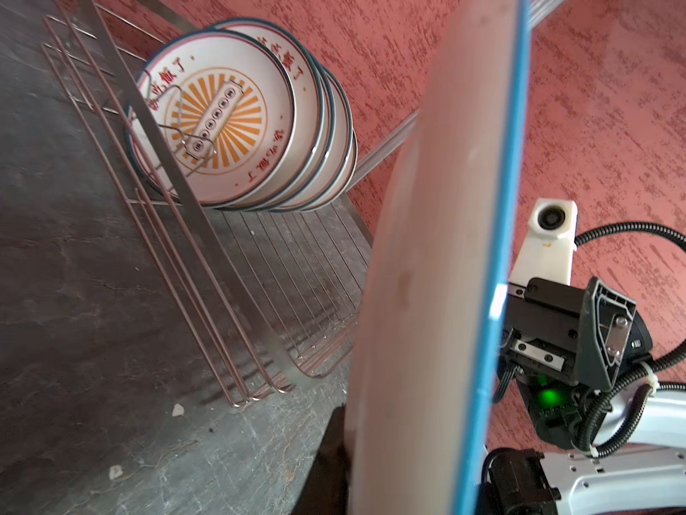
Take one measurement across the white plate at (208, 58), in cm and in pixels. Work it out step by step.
True size ≈ 17.6 cm
Edge pixels: (188, 34), (265, 182)
Size in the image = √((265 − 188)² + (182 − 34)²) = 167 px
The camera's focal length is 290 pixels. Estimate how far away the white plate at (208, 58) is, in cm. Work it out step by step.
Distance from the camera = focal length × true size / size in the image = 290 × 17.6 / 167 = 30.6 cm
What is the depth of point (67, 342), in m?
0.20
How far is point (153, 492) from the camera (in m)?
0.19
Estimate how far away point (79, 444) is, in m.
0.17
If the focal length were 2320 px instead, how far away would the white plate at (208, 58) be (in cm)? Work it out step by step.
Distance from the camera = focal length × true size / size in the image = 2320 × 17.6 / 167 = 244.5 cm
